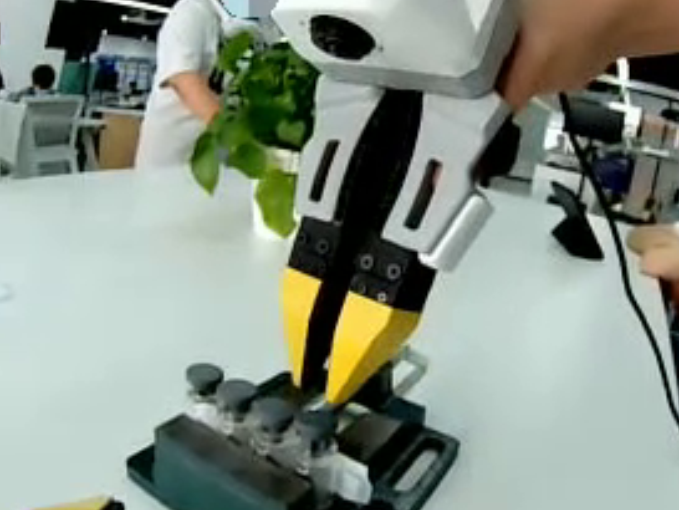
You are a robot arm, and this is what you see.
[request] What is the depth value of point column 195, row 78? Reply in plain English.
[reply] 140.9 centimetres.
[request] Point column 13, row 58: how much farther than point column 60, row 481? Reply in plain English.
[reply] Around 446.3 centimetres deeper.
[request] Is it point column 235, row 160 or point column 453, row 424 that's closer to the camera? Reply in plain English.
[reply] point column 453, row 424
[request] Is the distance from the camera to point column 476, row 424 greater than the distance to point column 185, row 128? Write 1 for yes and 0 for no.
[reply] 0
